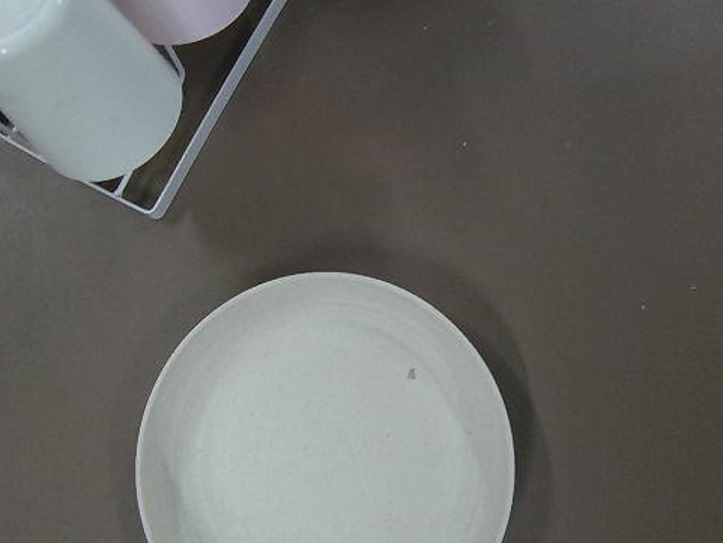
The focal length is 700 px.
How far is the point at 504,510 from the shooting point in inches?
13.85

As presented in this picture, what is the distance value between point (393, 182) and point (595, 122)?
124 millimetres

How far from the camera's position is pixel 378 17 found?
1.417 ft

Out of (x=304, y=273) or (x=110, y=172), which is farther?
(x=304, y=273)

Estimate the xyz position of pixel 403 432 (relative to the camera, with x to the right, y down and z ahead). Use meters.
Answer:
(0.023, 0.089, 0.385)

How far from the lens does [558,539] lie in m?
0.37

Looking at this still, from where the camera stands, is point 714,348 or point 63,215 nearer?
point 714,348

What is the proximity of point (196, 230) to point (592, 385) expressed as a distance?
245mm

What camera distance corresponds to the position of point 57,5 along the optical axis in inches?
10.59

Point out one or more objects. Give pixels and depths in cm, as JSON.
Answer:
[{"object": "round cream-white plate", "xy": [325, 455], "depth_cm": 38.7}]

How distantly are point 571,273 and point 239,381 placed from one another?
19.8 cm

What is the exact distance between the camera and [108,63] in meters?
0.29

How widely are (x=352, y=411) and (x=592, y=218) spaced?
0.576 ft

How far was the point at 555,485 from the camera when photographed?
0.38 meters

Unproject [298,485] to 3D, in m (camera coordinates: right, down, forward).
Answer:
(-0.035, 0.118, 0.385)

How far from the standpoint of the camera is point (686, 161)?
401 mm

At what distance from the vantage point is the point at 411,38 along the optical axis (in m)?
0.43
